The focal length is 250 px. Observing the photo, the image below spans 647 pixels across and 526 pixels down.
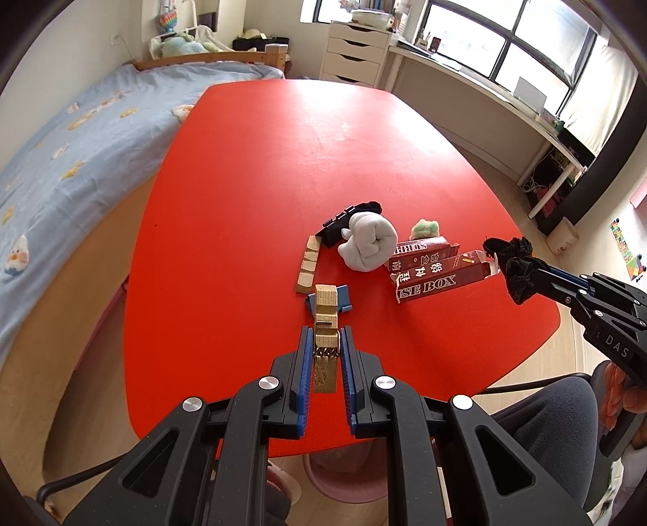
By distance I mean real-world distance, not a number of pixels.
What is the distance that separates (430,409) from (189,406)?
80 mm

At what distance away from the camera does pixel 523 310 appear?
0.231 metres

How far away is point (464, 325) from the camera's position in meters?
0.207

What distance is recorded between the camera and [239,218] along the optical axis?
228 millimetres

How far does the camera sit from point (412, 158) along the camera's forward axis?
35.5 centimetres

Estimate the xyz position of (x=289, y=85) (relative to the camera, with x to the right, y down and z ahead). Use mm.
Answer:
(-90, -456, 471)

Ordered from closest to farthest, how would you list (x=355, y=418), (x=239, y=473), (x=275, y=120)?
1. (x=239, y=473)
2. (x=355, y=418)
3. (x=275, y=120)

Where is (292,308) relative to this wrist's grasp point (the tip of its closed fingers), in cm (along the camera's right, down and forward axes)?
(-2.6, -0.8, 6.0)

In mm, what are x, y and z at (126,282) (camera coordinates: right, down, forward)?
(-618, 25, 589)

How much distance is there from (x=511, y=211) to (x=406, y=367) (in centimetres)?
165.8

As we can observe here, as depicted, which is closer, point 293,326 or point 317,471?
point 293,326

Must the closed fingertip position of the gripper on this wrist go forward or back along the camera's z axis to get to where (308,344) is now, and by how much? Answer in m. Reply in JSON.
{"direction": "back", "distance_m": 0.025}

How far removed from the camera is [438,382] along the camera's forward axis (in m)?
0.175

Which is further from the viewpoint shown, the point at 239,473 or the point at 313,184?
the point at 313,184

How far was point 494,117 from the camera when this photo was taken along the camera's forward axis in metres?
1.279

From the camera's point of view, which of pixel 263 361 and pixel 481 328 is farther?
pixel 481 328

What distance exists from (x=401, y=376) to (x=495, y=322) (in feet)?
0.430

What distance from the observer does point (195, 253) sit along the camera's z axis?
0.655 ft

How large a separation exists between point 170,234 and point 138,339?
0.347 feet

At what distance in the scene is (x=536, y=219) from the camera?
129.4cm

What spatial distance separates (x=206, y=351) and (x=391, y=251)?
0.165 m

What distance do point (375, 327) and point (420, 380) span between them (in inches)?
2.25

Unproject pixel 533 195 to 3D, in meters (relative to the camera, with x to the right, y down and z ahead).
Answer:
(1.641, -0.629, 1.394)

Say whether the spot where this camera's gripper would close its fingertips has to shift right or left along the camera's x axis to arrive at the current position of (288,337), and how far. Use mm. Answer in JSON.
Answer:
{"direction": "left", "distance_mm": 27}

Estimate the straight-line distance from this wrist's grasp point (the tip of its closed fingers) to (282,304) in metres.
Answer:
0.070

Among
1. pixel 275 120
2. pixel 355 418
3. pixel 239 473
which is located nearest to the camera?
pixel 239 473

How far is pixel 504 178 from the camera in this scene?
5.001 ft
